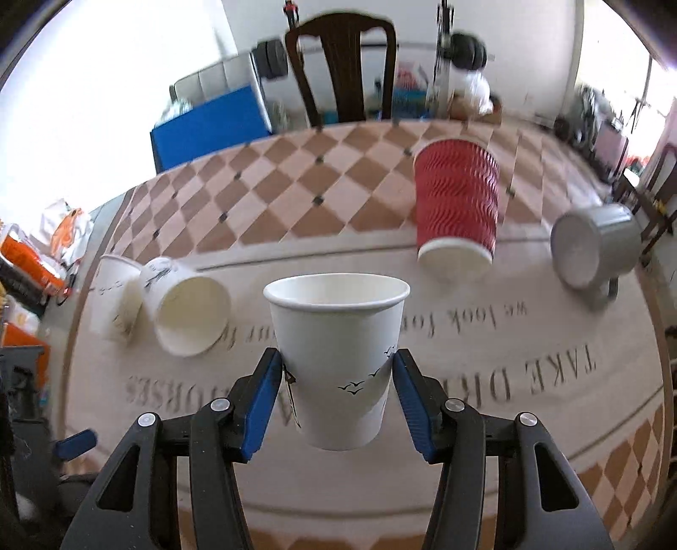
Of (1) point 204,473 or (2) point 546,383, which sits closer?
(1) point 204,473

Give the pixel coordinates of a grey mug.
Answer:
[593, 250]

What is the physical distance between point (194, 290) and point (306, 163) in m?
0.232

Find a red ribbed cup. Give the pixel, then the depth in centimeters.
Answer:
(457, 212), 17.1 centimeters

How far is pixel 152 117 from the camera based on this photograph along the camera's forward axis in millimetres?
683

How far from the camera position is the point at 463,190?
17.4 centimetres

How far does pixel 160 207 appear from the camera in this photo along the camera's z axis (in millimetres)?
338

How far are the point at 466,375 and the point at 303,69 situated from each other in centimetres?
108.8

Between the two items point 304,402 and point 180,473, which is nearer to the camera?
point 304,402

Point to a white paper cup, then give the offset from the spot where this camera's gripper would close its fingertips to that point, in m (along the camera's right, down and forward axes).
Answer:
[339, 360], offset (0.000, -0.010, -0.036)

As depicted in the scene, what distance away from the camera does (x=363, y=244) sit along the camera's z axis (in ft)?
0.808

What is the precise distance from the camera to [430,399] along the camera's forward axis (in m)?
0.075

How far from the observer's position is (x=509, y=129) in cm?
33.6

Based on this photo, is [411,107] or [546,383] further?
[411,107]

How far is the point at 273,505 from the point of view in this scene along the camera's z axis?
0.144m

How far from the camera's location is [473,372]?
0.176m

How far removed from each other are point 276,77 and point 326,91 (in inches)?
22.02

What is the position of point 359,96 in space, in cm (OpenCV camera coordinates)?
(9.3, -76.5, 83.9)

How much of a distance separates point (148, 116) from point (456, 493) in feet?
4.015

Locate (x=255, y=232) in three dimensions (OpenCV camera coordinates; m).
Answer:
(-0.089, -0.060, 0.273)
